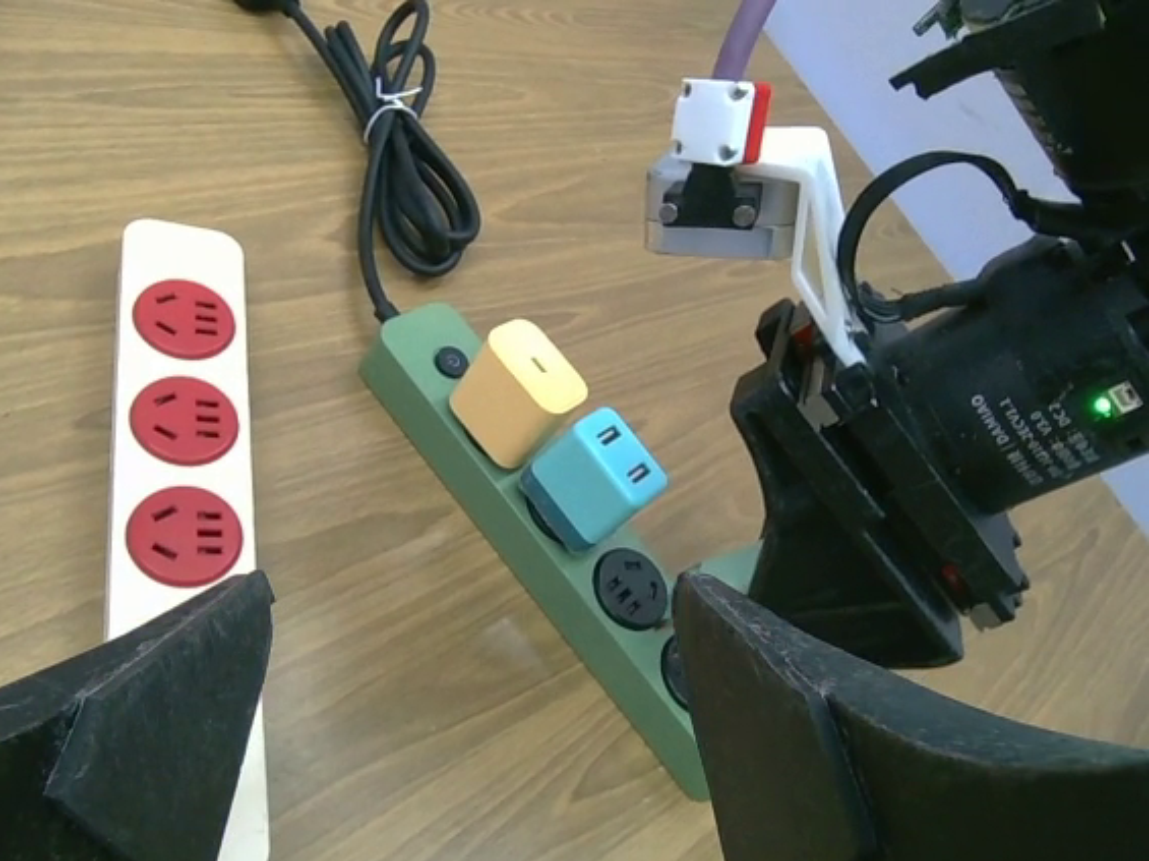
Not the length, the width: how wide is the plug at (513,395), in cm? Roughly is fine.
5 centimeters
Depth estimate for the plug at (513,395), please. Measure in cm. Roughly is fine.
31 centimeters
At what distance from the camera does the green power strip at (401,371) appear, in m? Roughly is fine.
0.34 meters
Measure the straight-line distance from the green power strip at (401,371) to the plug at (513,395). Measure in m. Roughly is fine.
0.06 meters
